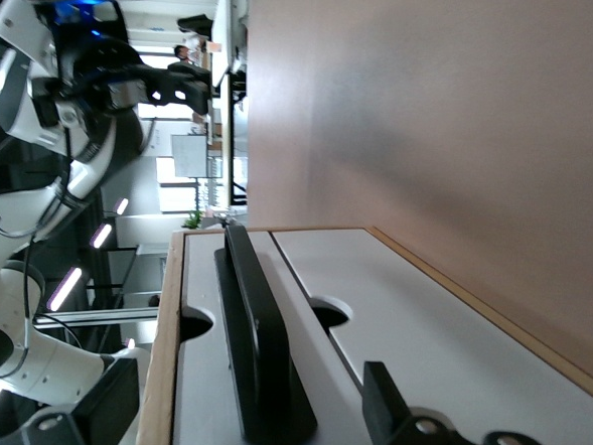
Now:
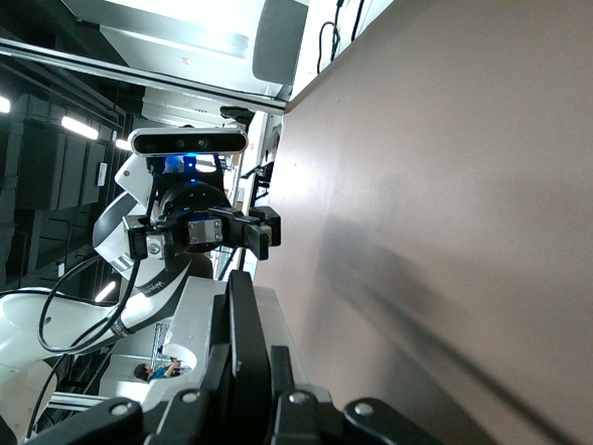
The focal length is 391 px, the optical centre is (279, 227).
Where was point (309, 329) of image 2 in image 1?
[314, 172]
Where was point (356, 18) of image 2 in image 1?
out of view
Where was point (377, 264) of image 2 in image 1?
[379, 55]
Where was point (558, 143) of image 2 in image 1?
out of view
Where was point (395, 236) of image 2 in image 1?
[396, 11]
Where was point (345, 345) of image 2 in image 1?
[356, 158]
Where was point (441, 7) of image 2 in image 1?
out of view
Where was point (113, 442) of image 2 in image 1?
on the gripper
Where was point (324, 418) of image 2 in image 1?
on the gripper
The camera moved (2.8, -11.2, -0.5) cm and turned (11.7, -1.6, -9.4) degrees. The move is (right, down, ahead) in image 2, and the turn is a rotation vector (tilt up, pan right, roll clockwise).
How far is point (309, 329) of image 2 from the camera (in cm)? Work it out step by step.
Match in image 1: (314, 172)
Lens distortion: small
Corrected for the turn = (314, 172) rotated by (-11.7, 1.6, 9.4) degrees = (327, 259)
Parallax in y = 259 − 329 = -70 px
Pixels from centre = 259 − 227 = 32 px
Depth = (focal length × move down − pixels from centre × move ahead) / parallax = (391 × (-11.2) − 32 × (-0.5)) / (-70) = (-4379.2 − (-16)) / (-70) = -4363.2 / (-70) = 62.3 cm
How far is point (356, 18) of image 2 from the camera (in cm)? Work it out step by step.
Match in image 1: out of view, so can't triangulate
Estimated depth ≈ 65.8 cm
